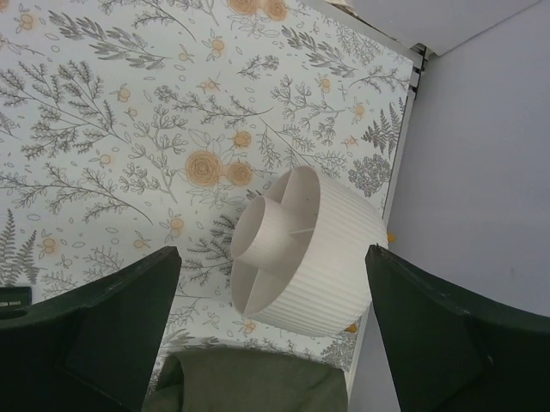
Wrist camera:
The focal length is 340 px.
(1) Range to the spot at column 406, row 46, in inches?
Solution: About 19.4 inches.
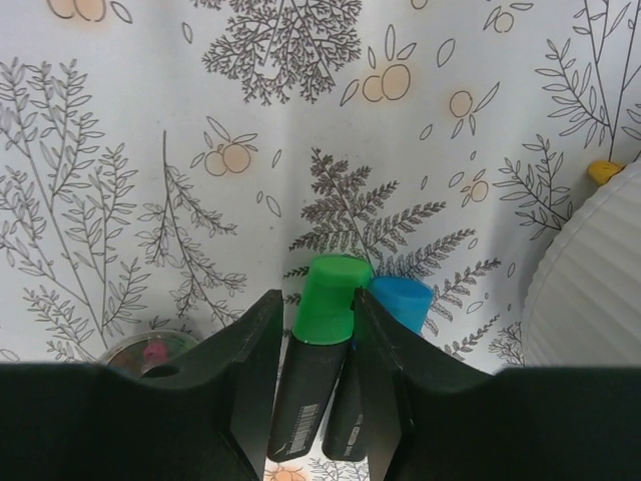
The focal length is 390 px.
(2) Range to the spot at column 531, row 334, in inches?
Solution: About 5.6 inches.
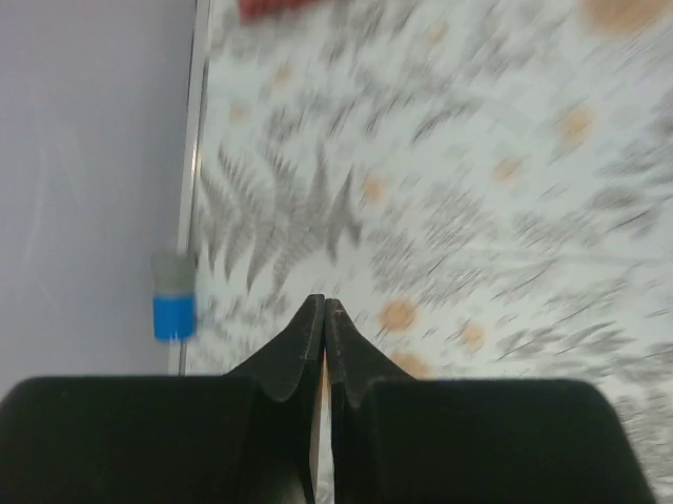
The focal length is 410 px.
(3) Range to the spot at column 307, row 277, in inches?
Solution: About 10.9 inches.
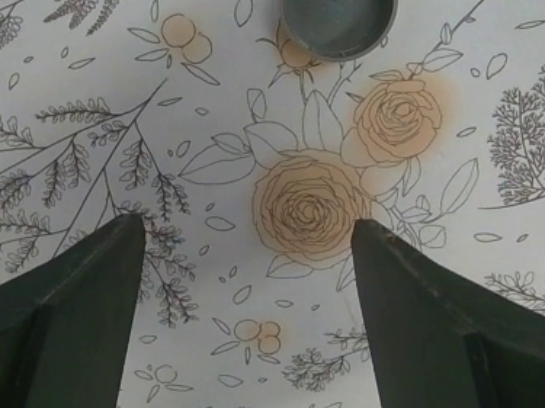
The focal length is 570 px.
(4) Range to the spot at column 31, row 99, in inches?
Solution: About 7.2 inches.
